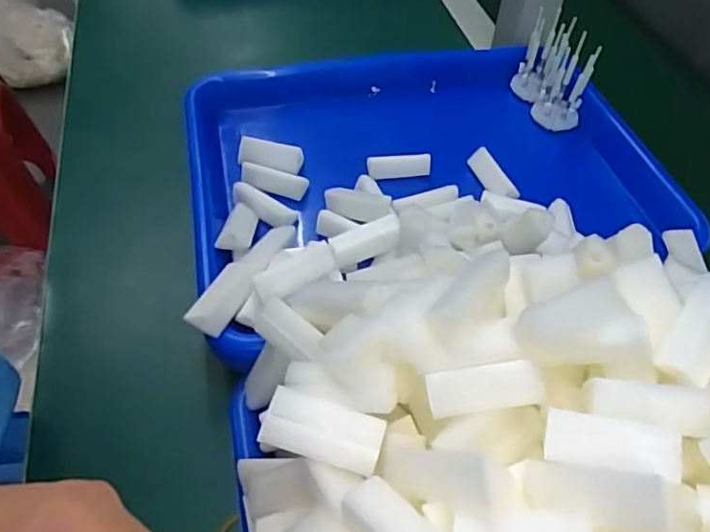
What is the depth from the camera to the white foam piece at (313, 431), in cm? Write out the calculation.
Edge pixels: (264, 413), (380, 450)
Actual size parallel to the image plane ~ 4.6 cm
Size in the image = sqrt((380 - 264)**2 + (450 - 413)**2) = 122 px
Focal length ~ 560 px
Distance from the camera = focal length * actual size / size in the image = 560 * 4.6 / 122 = 21.1 cm
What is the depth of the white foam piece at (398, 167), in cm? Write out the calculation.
Edge pixels: (366, 169), (431, 164)
Actual size parallel to the image plane ~ 4.8 cm
Size in the image = sqrt((431 - 366)**2 + (169 - 164)**2) = 65 px
Distance from the camera = focal length * actual size / size in the image = 560 * 4.8 / 65 = 41.4 cm
